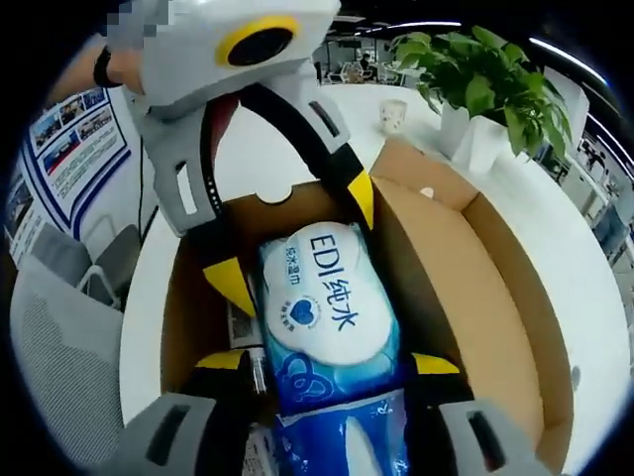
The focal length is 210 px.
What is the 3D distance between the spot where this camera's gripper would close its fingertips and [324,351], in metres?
0.02

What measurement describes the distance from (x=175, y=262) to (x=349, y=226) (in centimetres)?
13.3

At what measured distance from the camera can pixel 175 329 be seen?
0.316ft

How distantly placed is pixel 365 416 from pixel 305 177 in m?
0.32

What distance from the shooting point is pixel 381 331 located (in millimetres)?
113

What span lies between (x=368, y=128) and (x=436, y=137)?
0.610 ft

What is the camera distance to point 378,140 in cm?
39.9

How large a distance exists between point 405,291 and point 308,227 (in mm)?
88

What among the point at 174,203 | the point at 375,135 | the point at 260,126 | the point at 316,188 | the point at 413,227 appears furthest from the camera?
the point at 260,126

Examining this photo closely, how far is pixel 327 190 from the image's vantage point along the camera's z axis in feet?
0.50

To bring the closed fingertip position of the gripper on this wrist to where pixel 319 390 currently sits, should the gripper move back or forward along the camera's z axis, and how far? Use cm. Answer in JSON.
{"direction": "back", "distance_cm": 2.5}

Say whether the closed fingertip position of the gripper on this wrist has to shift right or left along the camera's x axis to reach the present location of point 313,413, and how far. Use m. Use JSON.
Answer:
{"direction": "left", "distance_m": 0.019}

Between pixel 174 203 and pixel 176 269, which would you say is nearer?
pixel 174 203

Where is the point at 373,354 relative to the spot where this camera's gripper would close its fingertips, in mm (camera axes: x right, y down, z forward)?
(16, 0, -20)

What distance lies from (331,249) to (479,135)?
1.221 ft

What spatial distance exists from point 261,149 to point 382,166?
0.35 metres

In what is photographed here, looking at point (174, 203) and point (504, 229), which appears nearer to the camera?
point (174, 203)

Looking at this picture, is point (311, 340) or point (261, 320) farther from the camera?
point (261, 320)

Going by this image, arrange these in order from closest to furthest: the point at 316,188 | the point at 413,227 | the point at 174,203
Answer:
the point at 174,203
the point at 413,227
the point at 316,188

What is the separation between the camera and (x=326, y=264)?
14.1 centimetres

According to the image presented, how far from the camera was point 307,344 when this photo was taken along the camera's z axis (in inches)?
4.39

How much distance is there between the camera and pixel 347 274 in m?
0.14

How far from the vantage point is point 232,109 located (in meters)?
0.10

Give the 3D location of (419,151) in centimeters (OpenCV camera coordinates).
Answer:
(8.3, -9.3, 15.5)

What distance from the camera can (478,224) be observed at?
19.4 cm

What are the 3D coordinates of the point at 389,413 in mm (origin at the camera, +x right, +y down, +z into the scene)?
(36, 89, 91)

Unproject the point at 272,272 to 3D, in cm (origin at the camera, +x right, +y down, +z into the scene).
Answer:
(-3.7, 1.1, 14.3)
